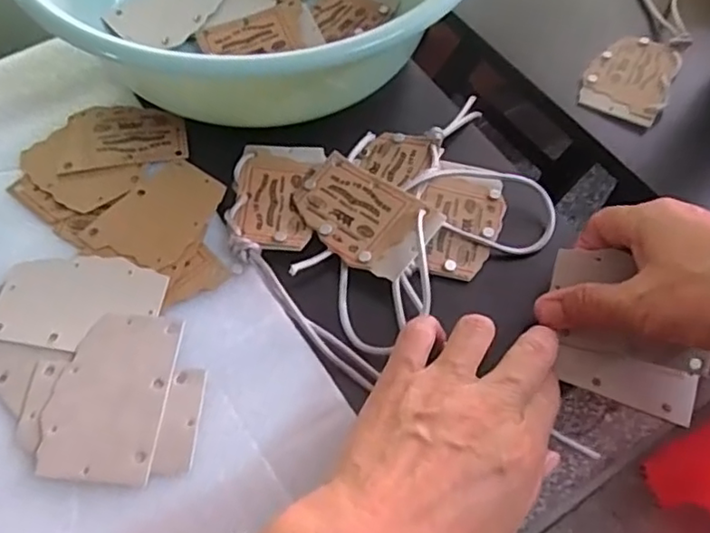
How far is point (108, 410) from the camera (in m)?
0.306
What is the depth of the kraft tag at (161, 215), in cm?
36.7
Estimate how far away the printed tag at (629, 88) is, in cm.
44.9
